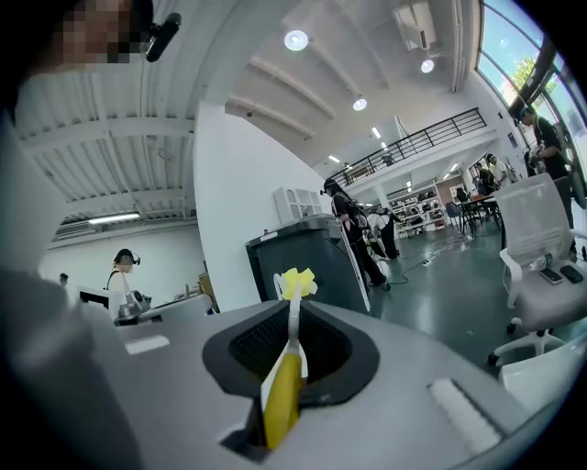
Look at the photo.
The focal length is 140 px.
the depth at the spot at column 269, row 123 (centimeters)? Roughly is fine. 455 centimeters.
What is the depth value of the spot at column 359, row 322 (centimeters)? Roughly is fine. 7 centimeters.
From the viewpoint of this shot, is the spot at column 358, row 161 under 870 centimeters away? Yep.
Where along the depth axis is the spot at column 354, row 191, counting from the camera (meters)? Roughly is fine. 5.36 meters.
